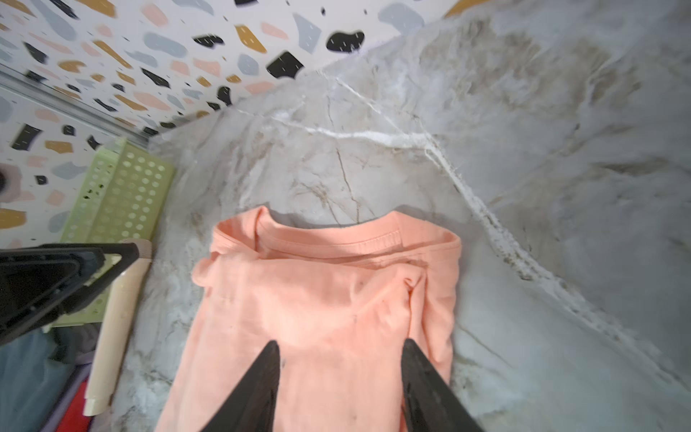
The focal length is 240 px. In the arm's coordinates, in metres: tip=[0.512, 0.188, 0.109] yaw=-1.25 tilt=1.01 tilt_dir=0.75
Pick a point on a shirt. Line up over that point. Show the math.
Shirt: pixel (328, 299)
Where the gripper would land: (408, 341)
Offset right in the image ~ -0.048 m
Offset up in the image ~ 0.026 m
Image right, in the arm's axes = (cos(yaw), sin(yaw)) = (cos(-1.25), sin(-1.25)) = (0.315, -0.949)
Image up, in the arm's axes = (-sin(yaw), cos(yaw)) = (0.949, 0.315)
Move = offset right * image right + offset up * image up = -0.048 * (0.315, -0.949) + 0.026 * (0.949, 0.315) = (0.010, 0.054) m
Target = tip + move = (0.512, 0.188) + (0.010, 0.054) = (0.522, 0.242) m
Distance to move = sqrt(0.010**2 + 0.054**2) = 0.055 m
Lined up to begin with (within 0.02 m)? 0.055 >= 0.02, so no
